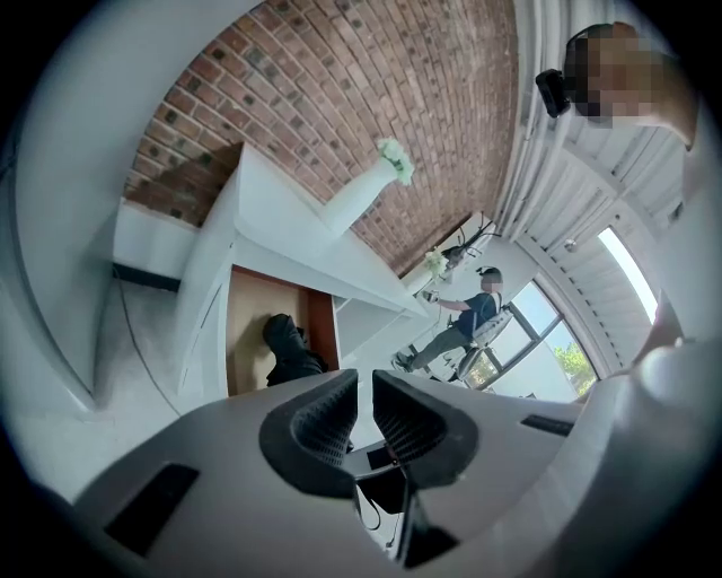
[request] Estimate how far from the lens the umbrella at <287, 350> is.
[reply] About 30 cm.
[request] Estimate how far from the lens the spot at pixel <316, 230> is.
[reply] About 34 cm.
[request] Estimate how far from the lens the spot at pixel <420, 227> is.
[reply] About 143 cm.
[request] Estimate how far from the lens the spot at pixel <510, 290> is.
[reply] About 237 cm.
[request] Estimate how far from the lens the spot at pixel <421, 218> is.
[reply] About 133 cm.
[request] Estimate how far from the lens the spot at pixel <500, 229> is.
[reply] About 241 cm.
